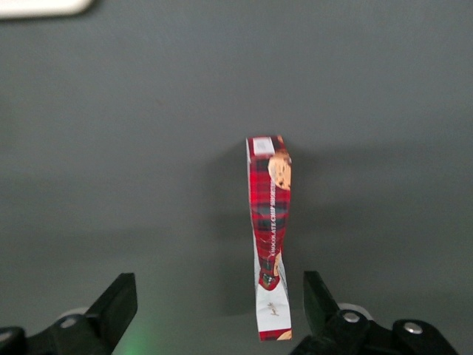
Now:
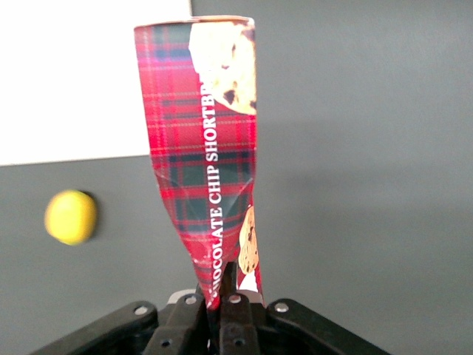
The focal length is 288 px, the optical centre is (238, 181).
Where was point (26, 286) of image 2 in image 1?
out of view
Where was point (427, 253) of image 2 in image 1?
[432, 183]
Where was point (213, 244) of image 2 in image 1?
moved
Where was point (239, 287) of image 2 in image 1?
moved
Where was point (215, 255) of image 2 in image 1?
moved
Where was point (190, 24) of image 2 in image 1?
moved
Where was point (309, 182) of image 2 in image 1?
[278, 82]
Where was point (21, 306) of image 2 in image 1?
out of view
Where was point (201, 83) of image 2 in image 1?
moved
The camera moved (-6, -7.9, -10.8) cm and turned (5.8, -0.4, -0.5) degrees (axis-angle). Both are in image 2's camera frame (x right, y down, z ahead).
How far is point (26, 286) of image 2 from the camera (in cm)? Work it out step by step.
Match in image 1: out of view, so can't triangulate
Estimated depth ≈ 46.3 cm
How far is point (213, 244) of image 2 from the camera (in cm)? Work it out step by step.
Match in image 1: it moved, so can't triangulate
Estimated depth ≈ 11.1 cm
